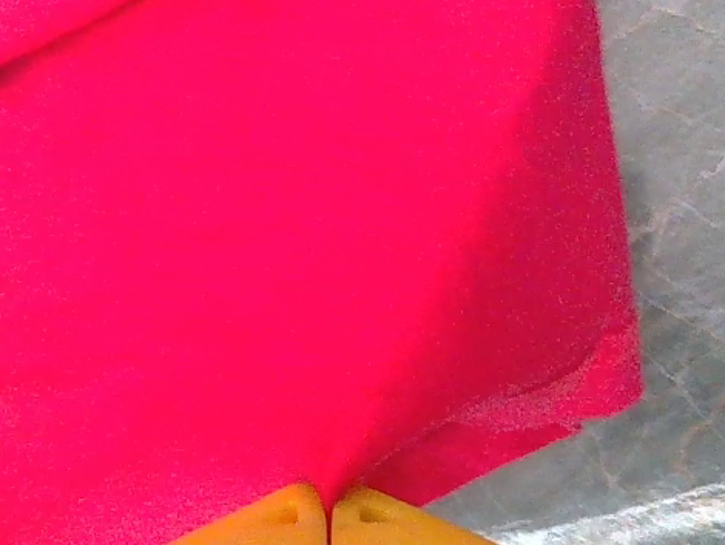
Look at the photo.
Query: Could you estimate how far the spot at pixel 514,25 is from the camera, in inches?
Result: approximately 6.7 in
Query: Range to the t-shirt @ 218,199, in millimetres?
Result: approximately 206 mm
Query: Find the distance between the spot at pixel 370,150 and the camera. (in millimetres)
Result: approximately 188 mm
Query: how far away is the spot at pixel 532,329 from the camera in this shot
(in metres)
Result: approximately 0.164 m
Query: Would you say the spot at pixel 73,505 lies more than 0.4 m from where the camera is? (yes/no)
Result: no
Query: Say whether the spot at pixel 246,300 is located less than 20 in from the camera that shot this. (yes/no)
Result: yes
